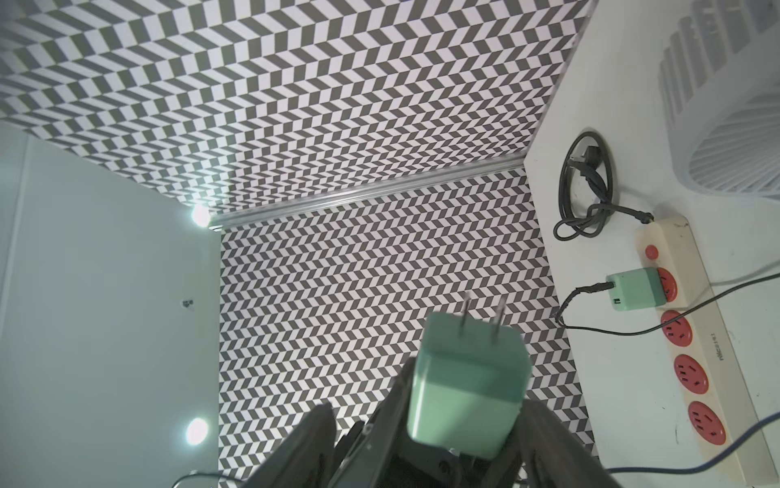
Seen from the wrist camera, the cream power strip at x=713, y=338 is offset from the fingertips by 30 centimetres to the right.
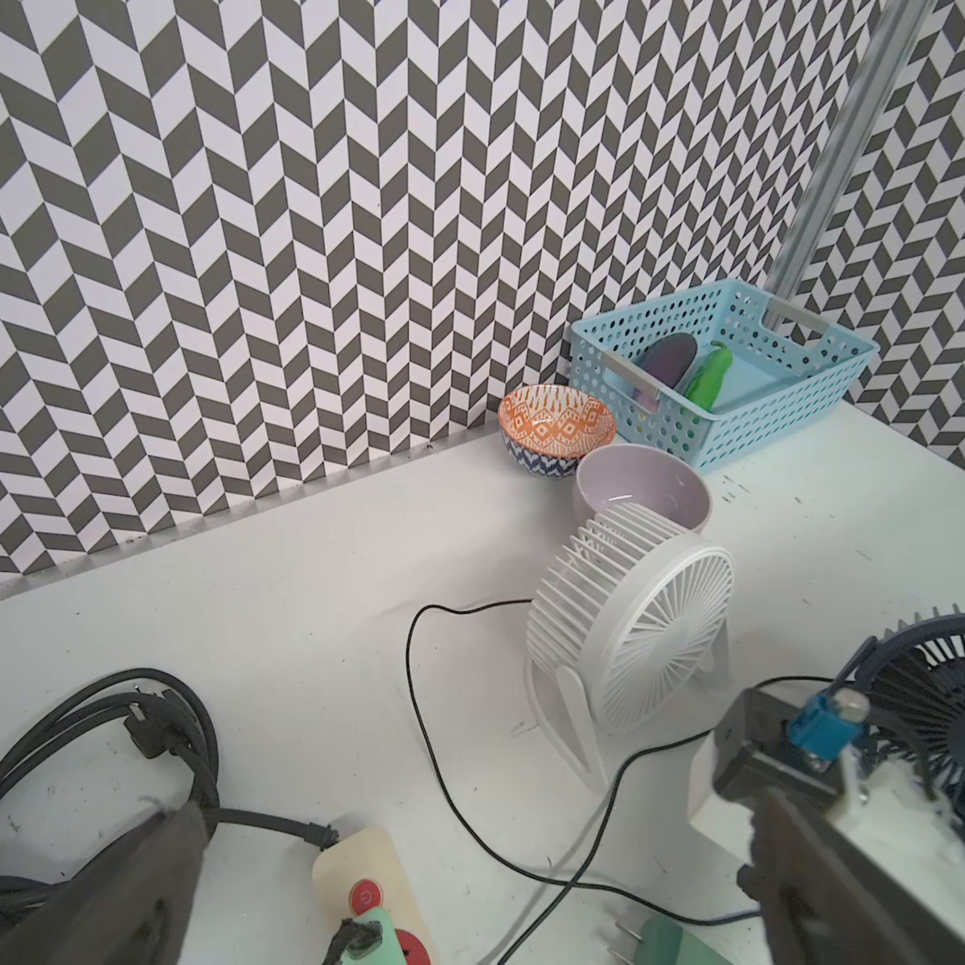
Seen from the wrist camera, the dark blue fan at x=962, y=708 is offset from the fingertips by 31 centimetres to the right.
